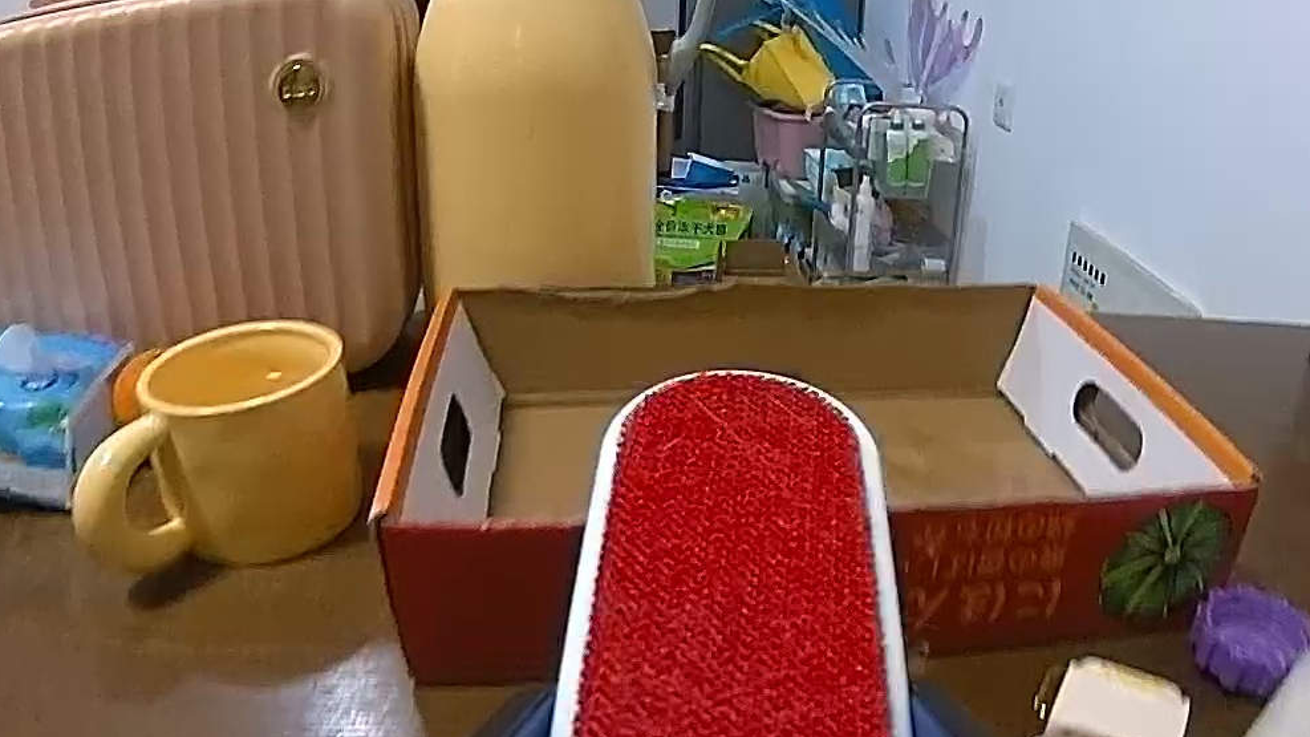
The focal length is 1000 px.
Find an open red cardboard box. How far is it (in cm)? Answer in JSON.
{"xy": [1005, 578], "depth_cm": 34.8}
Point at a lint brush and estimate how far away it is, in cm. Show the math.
Location: (733, 638)
Endpoints: (559, 670), (910, 707)
Size in pixels = sqrt((910 - 559)^2 + (707 - 670)^2) = 353 px
Real size ≈ 5.1 cm
Depth = focal length * real size / size in pixels = 1000 * 5.1 / 353 = 14.4 cm
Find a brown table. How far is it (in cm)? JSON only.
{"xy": [9, 704], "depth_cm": 30.2}
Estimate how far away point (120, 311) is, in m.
0.487
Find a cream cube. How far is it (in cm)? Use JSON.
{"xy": [1111, 704], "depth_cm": 28.7}
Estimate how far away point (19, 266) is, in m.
0.460
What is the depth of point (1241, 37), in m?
1.085
